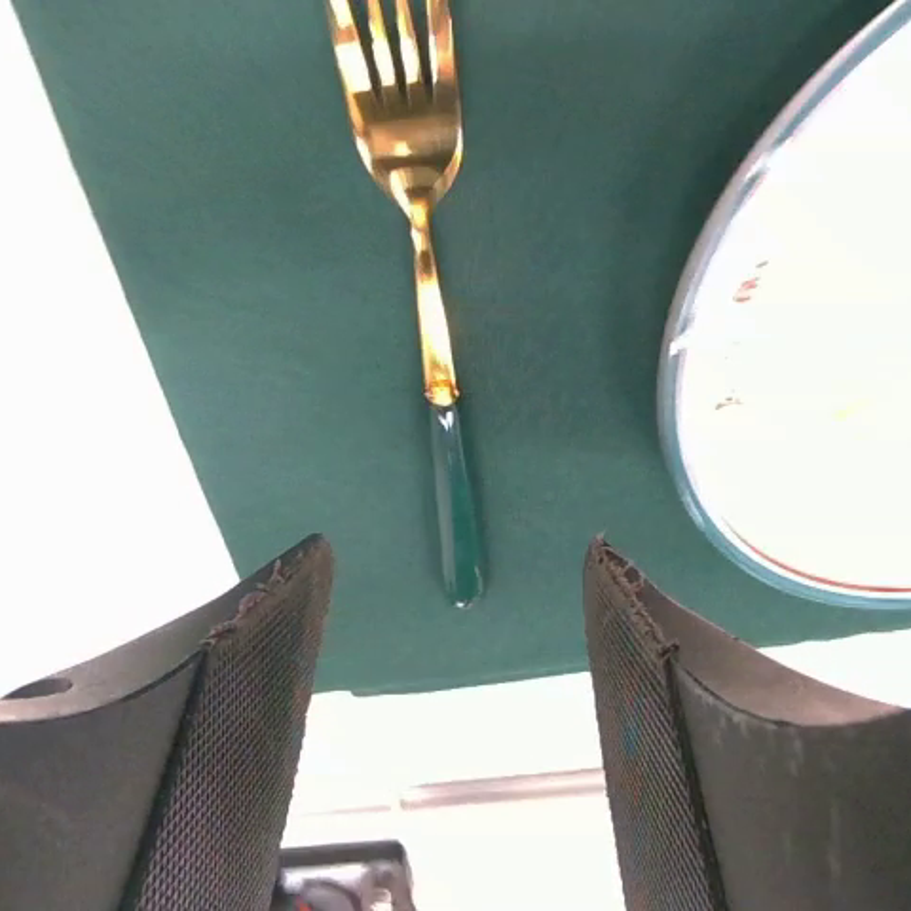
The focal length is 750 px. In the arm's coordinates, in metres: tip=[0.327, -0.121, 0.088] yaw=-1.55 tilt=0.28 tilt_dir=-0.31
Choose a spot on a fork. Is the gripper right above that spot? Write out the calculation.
Fork: pixel (403, 112)
Going straight down, the gripper lands at: (439, 382)
Gap right in the picture ≈ -0.006 m
Gap up in the picture ≈ 0.068 m
Picture right, in the arm's axes = (cos(yaw), sin(yaw)) = (cos(-1.55), sin(-1.55)) = (0.021, -1.000)
Picture up, in the arm's axes = (-sin(yaw), cos(yaw)) = (1.000, 0.021)
Move = gap right × picture right + gap up × picture up = -0.006 × (0.021, -1.000) + 0.068 × (1.000, 0.021) = (0.068, 0.007) m
Goal = tip + move = (0.327, -0.121) + (0.068, 0.007) = (0.395, -0.114) m
Distance to move = √(0.068² + 0.007²) = 0.068 m
Lined up (within 0.02 m)? 0.068 ≥ 0.02, so no
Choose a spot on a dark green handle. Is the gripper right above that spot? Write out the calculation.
Dark green handle: pixel (454, 492)
Going straight down, the gripper lands at: (439, 382)
Gap right in the picture ≈ 0.003 m
Gap up in the picture ≈ -0.039 m
Picture right, in the arm's axes = (cos(yaw), sin(yaw)) = (cos(-1.55), sin(-1.55)) = (0.021, -1.000)
Picture up, in the arm's axes = (-sin(yaw), cos(yaw)) = (1.000, 0.021)
Move = gap right × picture right + gap up × picture up = 0.003 × (0.021, -1.000) + (-0.039) × (1.000, 0.021) = (-0.039, -0.004) m
Goal = tip + move = (0.327, -0.121) + (-0.039, -0.004) = (0.288, -0.125) m
Distance to move = √((-0.039)² + (-0.004)²) = 0.039 m
Lined up (within 0.02 m)? 0.039 ≥ 0.02, so no
